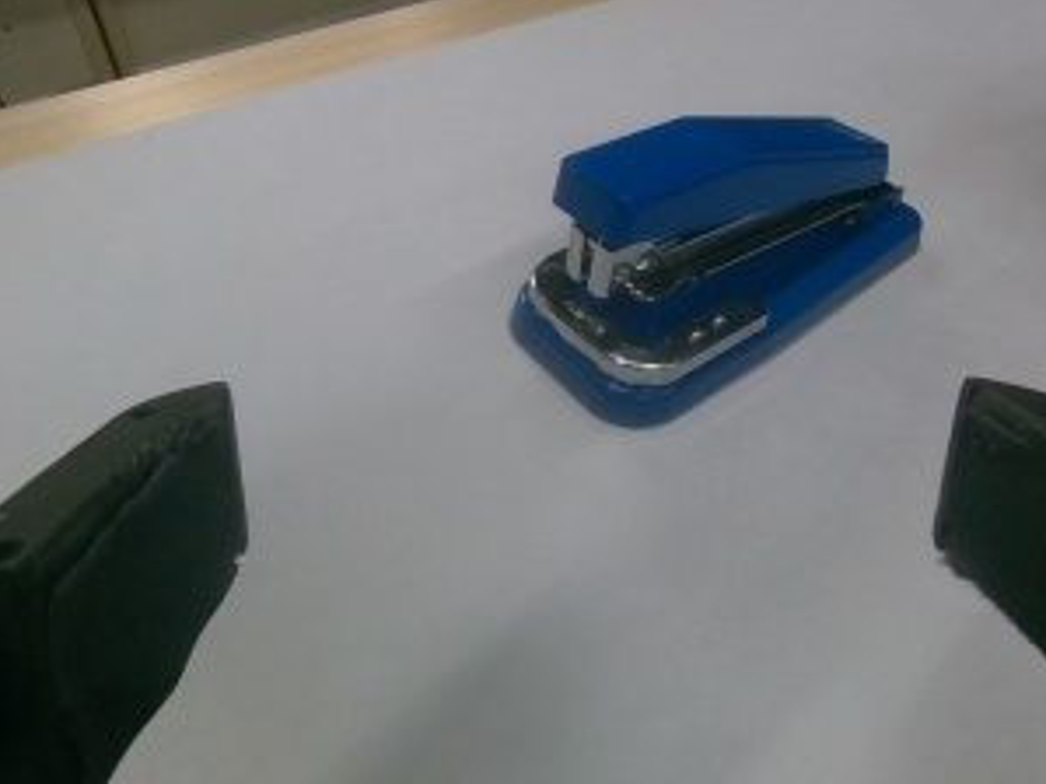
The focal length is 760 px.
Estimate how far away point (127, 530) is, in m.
0.07
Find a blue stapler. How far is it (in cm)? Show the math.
Position in the image: (743, 229)
Endpoints: (528, 349), (854, 131)
Span in pixels = √((854 - 528)² + (349 - 131)²) = 392 px
True span ≈ 11.5 cm
Depth = focal length · true span / span in pixels = 760 · 11.5 / 392 = 22.3 cm
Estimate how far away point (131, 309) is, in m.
0.22
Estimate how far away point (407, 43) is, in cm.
40.6
